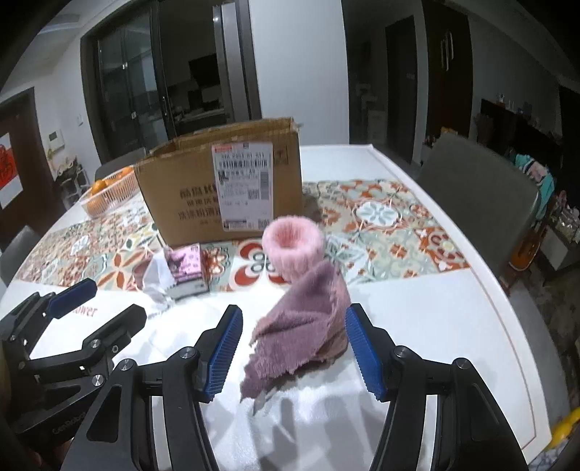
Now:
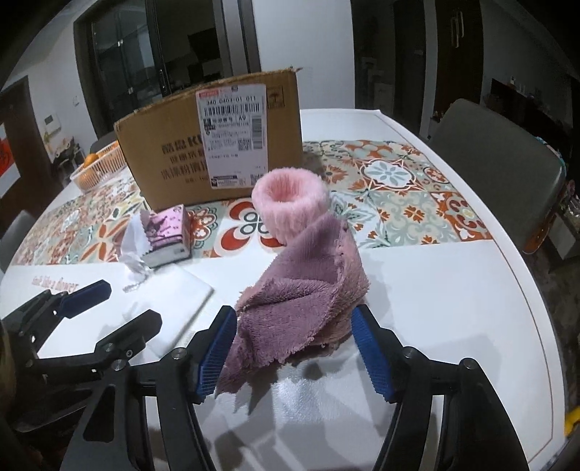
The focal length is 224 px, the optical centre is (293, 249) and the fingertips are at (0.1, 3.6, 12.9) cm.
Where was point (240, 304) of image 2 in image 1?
[259, 330]
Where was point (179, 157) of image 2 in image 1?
[196, 202]
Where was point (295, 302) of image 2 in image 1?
[300, 328]
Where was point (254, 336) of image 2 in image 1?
[270, 354]
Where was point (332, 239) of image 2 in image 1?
[328, 280]
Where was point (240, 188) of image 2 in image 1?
[249, 231]
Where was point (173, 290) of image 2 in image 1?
[193, 318]
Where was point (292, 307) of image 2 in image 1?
[298, 332]
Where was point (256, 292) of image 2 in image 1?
[271, 321]
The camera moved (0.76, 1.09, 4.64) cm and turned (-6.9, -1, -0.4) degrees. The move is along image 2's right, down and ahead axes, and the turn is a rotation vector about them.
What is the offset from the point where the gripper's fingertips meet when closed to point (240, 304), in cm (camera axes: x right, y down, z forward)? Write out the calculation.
In image 1: (259, 330)
Lens distortion: small
Without the rotation = (259, 330) rotated by (6.9, 1, 0.4) degrees = (264, 300)
Shift in x = 264 - 240 = 24 px
Pixels from centre = 264 - 293 = -29 px
Depth = (focal length * move right - pixels from centre * move ahead) / shift = (224 * 0.76 - (-29) * 4.64) / 24 = (170.24 - (-134.56)) / 24 = 304.8 / 24 = 12.7 cm
Right of the camera = (x - centre x) * depth / focal length = (240 - 293) * 12.7 / 224 = -3.0 cm
Down from the camera = (y - centre y) * depth / focal length = (304 - 249) * 12.7 / 224 = 3.1 cm
From the fingertips = (right, down, depth) - fingertips = (-3.0, 3.1, 12.7) - (0.1, 3.6, 12.9) = (-3.1, -0.5, -0.2) cm
Between the fingers? maybe
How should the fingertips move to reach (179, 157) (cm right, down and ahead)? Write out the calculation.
In image 1: (196, 202)
Lens distortion: too large to triangulate
Depth ~ 22.3 cm
Right of the camera ~ -13.3 cm
Down from the camera ~ -10.9 cm
From the fingertips = (right, down, depth) - fingertips = (-13.3, -10.9, 22.3) - (0.1, 3.6, 12.9) = (-13.4, -14.5, 9.4) cm
Between the fingers? no
